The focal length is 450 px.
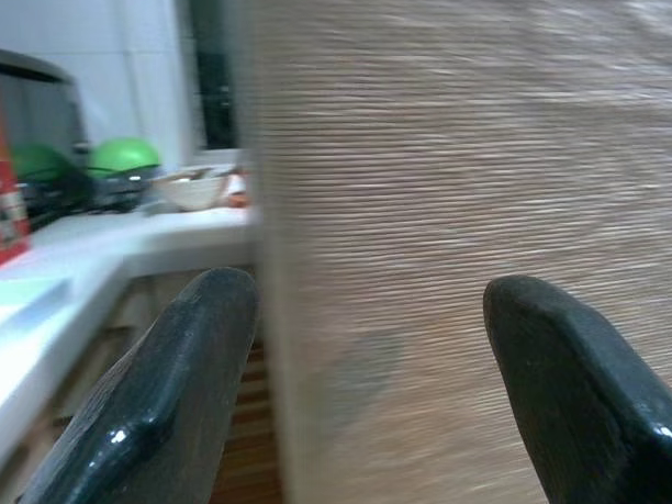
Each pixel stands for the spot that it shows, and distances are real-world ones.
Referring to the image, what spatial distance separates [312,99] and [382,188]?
0.03 meters

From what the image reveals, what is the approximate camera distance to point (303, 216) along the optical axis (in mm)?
125

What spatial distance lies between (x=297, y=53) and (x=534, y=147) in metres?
0.07

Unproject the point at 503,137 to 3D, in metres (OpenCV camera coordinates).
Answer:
(0.046, -0.032, 0.123)

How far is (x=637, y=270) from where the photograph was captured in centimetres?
14.7

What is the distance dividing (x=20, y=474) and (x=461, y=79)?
386 millimetres

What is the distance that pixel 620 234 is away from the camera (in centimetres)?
14.1

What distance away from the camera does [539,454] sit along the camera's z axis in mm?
76

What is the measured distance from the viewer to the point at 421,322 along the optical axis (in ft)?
0.45

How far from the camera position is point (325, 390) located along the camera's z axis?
0.14 metres

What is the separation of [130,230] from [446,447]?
0.71 metres

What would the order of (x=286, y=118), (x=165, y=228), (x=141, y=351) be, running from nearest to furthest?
(x=141, y=351) → (x=286, y=118) → (x=165, y=228)

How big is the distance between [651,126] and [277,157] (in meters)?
0.11

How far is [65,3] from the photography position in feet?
2.69

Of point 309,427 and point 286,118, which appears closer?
point 286,118

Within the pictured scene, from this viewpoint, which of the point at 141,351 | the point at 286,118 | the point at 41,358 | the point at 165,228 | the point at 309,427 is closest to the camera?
the point at 141,351

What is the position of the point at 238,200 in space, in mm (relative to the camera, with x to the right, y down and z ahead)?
(-182, -97, 838)

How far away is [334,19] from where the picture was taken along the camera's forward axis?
107mm

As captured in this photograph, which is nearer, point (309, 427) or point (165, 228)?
point (309, 427)

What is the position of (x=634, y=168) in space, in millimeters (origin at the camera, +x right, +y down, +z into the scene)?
(91, -25, 135)

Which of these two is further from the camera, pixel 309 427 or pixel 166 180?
pixel 166 180

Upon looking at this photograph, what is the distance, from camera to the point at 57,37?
2.722 ft

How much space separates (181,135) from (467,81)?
2.914ft
